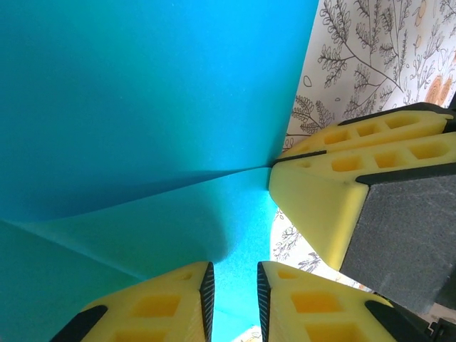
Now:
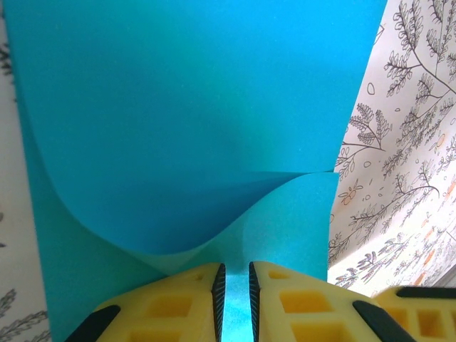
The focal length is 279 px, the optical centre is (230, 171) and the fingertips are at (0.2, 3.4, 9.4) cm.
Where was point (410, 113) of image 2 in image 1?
[351, 102]
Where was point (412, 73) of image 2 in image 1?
[347, 64]
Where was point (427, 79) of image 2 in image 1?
[363, 69]
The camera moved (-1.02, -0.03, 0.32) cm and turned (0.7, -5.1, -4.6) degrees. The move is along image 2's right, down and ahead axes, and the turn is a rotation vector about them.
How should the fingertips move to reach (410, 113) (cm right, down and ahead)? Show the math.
In image 1: (351, 102)
Lens distortion: small, but there's too little parallax to triangulate reliably
Depth ≈ 13.4 cm
Right of the camera ≈ 8.8 cm
Down from the camera ≈ -2.8 cm
From the fingertips = (right, down, depth) − fingertips = (8.8, -2.8, 13.4) − (0.2, 3.4, 9.4) = (8.6, -6.2, 4.0) cm
Is that point where the fingertips would close? no
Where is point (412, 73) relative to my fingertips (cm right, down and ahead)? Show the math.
In image 1: (347, 64)
Lens distortion: small
Without the rotation = (347, 64) rotated by (-0.7, 5.1, 4.6) degrees = (385, 74)
Parallax in x = 385 − 412 = -27 px
Pixels from centre = 385 − 230 = 155 px
Depth = (focal length × move right − pixels from centre × move ahead) / parallax = (279 × (-1.02) − 155 × 0.32) / (-27) = (-284.58 − 49.6) / (-27) = -334.18 / (-27) = 12.4 cm
Right of the camera = (x − centre x) × depth / focal length = (412 − 230) × 12.4 / 279 = 8.1 cm
Down from the camera = (y − centre y) × depth / focal length = (73 − 171) × 12.4 / 279 = -4.4 cm
From the fingertips = (right, down, depth) − fingertips = (8.1, -4.4, 12.4) − (0.2, 3.4, 9.4) = (7.9, -7.8, 3.0) cm
Is that point where the fingertips would close? no
